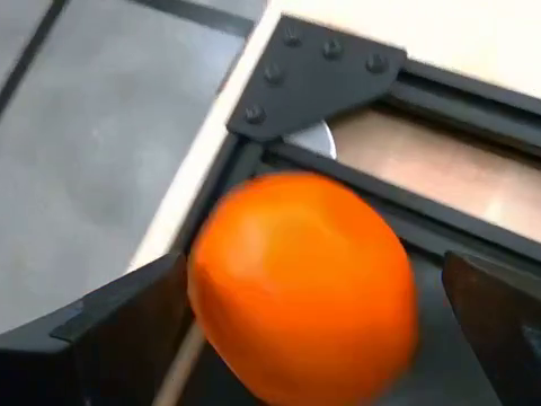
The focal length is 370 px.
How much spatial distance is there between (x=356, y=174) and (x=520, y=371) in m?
0.09

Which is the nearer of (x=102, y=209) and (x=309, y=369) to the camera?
(x=309, y=369)

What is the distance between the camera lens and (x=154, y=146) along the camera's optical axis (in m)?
1.19

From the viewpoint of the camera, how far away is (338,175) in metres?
0.16

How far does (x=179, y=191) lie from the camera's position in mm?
192

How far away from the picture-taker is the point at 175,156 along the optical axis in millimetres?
1166

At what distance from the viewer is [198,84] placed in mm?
1206

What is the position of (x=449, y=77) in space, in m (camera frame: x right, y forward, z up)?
(0.077, 0.154, 0.054)

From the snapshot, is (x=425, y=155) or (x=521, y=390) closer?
(x=521, y=390)

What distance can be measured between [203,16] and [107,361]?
138.7 centimetres

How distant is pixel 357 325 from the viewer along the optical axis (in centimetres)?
10.1

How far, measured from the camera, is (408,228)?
5.72 inches

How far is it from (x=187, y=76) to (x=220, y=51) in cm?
13.5

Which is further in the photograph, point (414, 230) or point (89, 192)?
point (89, 192)

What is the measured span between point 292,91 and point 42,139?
4.661 ft

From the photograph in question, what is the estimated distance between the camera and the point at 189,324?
0.584 ft

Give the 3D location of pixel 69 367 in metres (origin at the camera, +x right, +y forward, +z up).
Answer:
(-0.031, 0.058, -0.026)

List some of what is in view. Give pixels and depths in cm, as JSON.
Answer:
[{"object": "black frame rail", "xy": [415, 78], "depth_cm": 16.0}]
